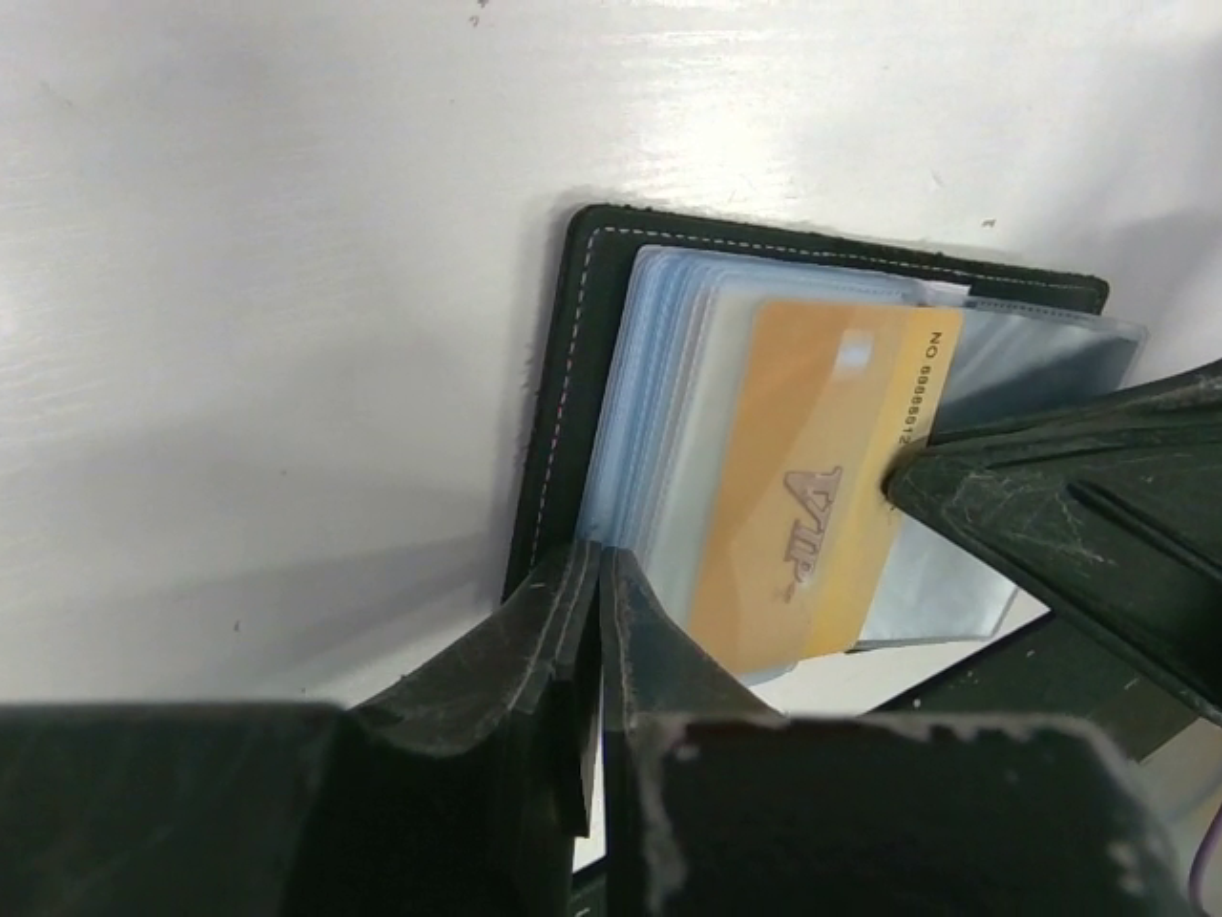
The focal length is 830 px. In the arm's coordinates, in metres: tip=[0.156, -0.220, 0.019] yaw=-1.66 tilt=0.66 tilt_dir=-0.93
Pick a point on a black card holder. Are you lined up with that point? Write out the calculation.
Black card holder: pixel (611, 230)
Spot straight below the gripper: (566, 525)
Gap right in the picture ≈ 0.008 m
Gap up in the picture ≈ 0.056 m
Picture right, in the arm's axes = (cos(yaw), sin(yaw)) = (cos(-1.66), sin(-1.66)) = (-0.089, -0.996)
Picture up, in the arm's axes = (-sin(yaw), cos(yaw)) = (0.996, -0.089)
Move = gap right × picture right + gap up × picture up = 0.008 × (-0.089, -0.996) + 0.056 × (0.996, -0.089) = (0.055, -0.013) m
Goal = tip + move = (0.156, -0.220) + (0.055, -0.013) = (0.211, -0.233) m
Distance to move = √(0.055² + (-0.013)²) = 0.057 m
Lined up (within 0.02 m)? 0.057 ≥ 0.02, so no
